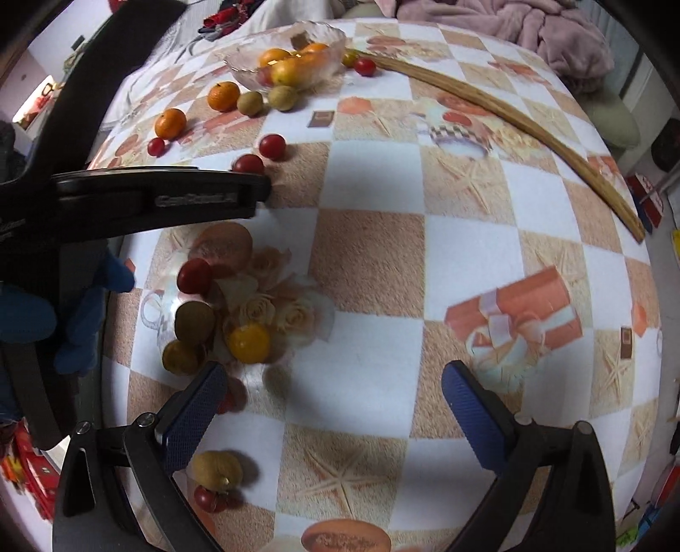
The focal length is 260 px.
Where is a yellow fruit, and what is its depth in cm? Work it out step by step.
Position in the image: (249, 342)
Opposite edges: (243, 326), (256, 363)
Size in pixels = √((256 − 243)² + (363 − 326)²) = 39 px
True size ≈ 2.0 cm
Depth = focal length × true size / size in pixels = 260 × 2.0 / 39 = 13.3 cm
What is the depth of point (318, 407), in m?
0.127
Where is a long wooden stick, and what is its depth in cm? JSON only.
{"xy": [449, 85], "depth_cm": 17.4}
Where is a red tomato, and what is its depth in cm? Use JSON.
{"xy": [194, 278], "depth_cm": 14.1}
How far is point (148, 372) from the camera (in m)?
0.146
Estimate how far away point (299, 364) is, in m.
0.135
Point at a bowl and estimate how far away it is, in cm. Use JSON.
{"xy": [313, 68], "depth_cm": 17.1}
